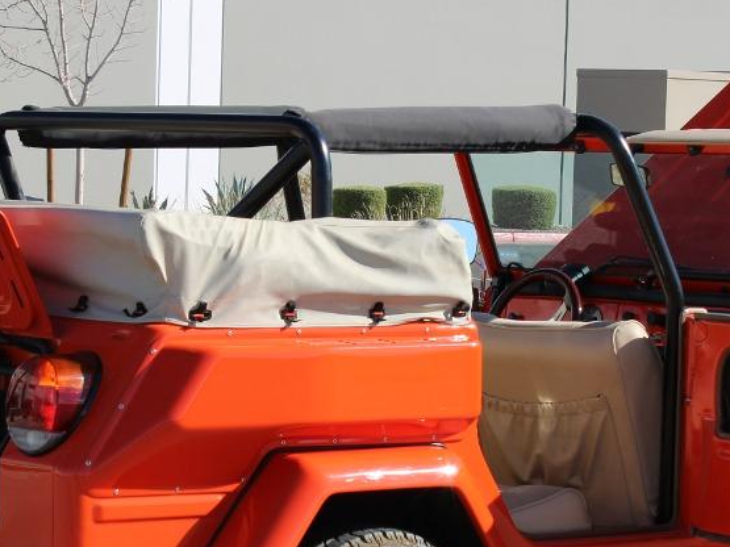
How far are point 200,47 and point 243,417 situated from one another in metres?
32.9

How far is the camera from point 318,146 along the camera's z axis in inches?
206

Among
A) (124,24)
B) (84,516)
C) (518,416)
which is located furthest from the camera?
(124,24)

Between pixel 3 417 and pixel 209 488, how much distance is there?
753 mm

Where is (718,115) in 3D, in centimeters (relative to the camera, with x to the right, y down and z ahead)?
(127, -57, 781)

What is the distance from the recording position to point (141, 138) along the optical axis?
21.4 feet

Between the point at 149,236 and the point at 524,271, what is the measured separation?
2792 mm

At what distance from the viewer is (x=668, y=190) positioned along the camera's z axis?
296 inches

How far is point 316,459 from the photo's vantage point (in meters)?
5.05

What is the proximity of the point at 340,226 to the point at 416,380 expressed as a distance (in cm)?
43

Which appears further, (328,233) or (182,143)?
(182,143)

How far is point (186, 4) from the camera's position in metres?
37.1

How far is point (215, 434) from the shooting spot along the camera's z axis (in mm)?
4900

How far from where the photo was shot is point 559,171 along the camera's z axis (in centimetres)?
4083

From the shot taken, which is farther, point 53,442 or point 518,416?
point 518,416

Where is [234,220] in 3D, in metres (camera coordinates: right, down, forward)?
(-0.30, -0.12, 5.12)

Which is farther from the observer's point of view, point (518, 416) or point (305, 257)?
point (518, 416)

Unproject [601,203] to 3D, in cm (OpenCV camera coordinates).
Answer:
(84, -25, 771)

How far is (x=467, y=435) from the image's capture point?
5411 mm

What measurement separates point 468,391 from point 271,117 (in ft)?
2.73

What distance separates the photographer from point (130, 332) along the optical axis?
496cm

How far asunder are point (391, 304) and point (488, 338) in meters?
1.05

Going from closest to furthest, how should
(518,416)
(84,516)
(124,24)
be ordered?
1. (84,516)
2. (518,416)
3. (124,24)
